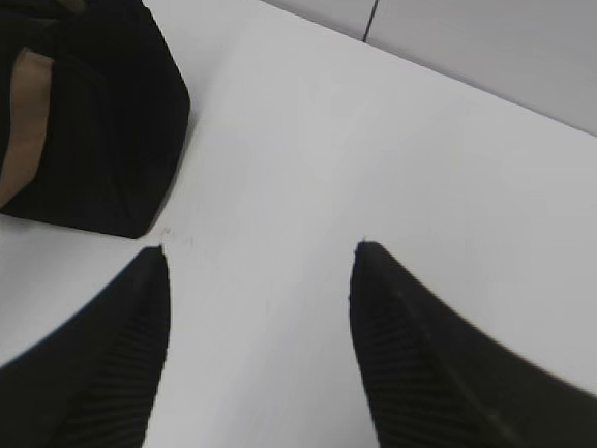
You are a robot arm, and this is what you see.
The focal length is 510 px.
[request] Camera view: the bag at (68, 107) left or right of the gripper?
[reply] Left.
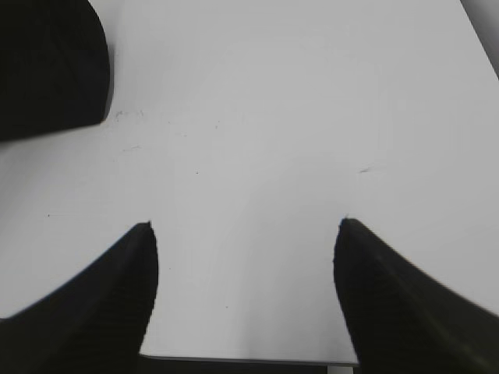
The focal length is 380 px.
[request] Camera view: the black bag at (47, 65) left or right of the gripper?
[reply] Left.
